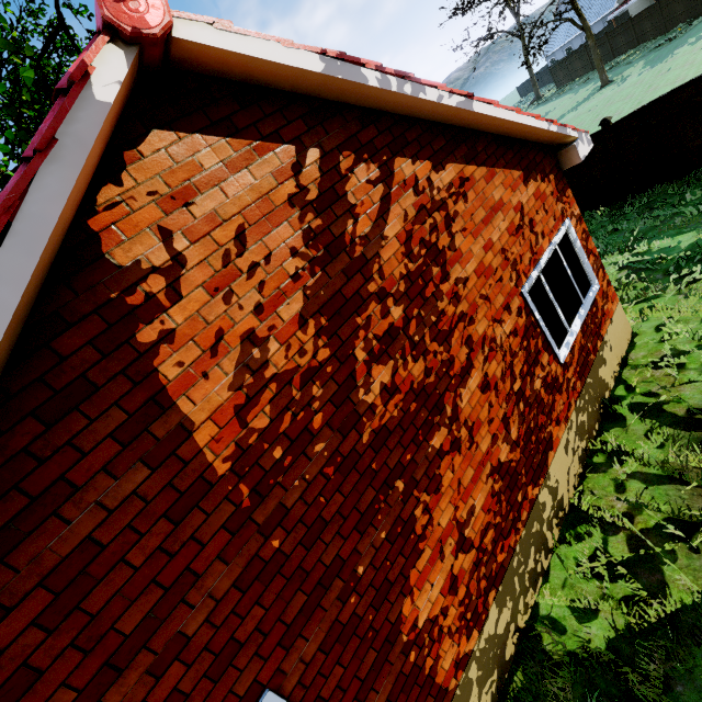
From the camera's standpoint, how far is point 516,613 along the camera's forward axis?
169 inches

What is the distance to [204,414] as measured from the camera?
2.54 metres

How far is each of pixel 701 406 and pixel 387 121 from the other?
231 inches

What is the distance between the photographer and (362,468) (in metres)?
3.24

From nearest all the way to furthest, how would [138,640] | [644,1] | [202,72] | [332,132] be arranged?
[138,640] < [202,72] < [332,132] < [644,1]

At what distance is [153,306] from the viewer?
7.89ft

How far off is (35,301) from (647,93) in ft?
89.4

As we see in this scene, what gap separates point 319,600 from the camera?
9.58 ft

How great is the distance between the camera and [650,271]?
7902 millimetres

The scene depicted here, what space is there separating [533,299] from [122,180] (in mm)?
4995

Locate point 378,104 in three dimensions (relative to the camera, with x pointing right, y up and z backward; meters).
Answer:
(0.28, 2.49, -3.55)

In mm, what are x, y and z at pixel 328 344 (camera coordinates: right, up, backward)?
(-201, 54, -3137)

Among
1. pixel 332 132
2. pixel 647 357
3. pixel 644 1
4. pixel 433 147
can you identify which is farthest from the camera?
pixel 644 1

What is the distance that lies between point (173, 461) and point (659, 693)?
494 centimetres

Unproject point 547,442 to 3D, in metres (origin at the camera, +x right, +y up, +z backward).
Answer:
(2.78, -1.30, -4.96)

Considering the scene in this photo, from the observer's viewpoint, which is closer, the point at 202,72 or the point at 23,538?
the point at 23,538

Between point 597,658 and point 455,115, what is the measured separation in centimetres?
623

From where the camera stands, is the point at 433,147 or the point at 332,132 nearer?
the point at 332,132

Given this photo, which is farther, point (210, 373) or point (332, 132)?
point (332, 132)

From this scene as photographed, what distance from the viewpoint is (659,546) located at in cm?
418

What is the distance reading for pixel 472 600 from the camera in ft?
12.8

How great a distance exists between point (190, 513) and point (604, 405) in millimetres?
6345

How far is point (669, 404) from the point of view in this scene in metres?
5.39
